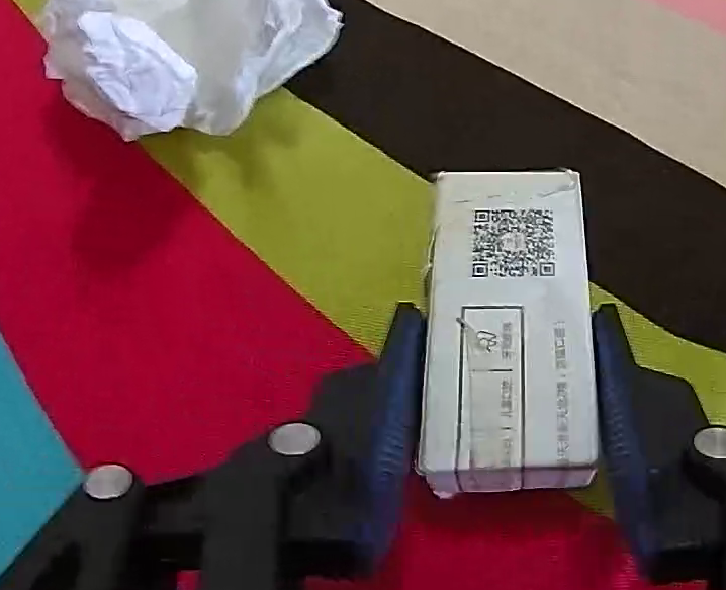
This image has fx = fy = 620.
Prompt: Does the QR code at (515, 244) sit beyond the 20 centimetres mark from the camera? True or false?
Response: false

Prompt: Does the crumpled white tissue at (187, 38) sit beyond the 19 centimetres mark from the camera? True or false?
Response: false

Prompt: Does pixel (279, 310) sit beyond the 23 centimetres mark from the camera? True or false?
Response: false

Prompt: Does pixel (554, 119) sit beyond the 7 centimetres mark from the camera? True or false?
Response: true

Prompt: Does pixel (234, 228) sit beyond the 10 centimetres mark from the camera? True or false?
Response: true

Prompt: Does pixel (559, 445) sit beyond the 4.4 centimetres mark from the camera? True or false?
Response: true

